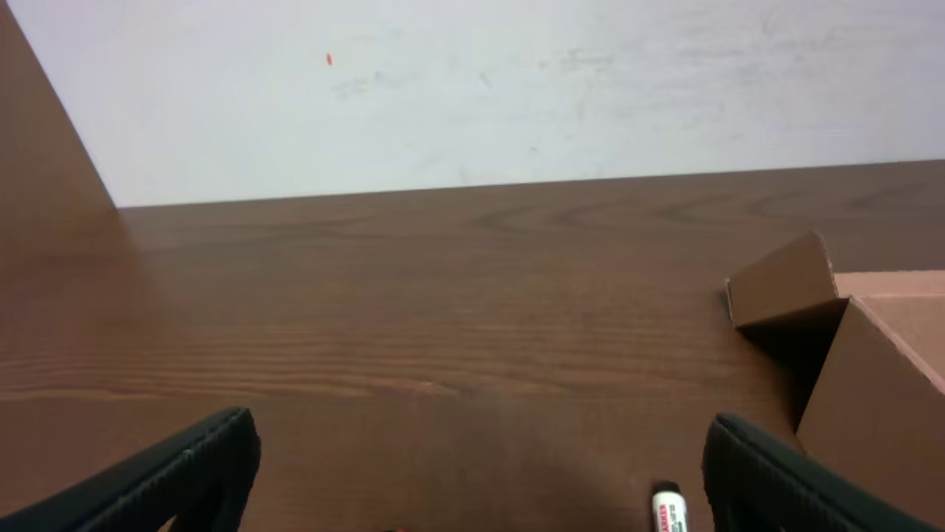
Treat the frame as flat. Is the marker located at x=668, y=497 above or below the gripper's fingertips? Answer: Below
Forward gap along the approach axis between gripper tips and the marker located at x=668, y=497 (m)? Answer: 0.093 m
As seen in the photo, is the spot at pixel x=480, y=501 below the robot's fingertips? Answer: Yes
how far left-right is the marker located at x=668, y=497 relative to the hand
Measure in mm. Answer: Right: 97 mm
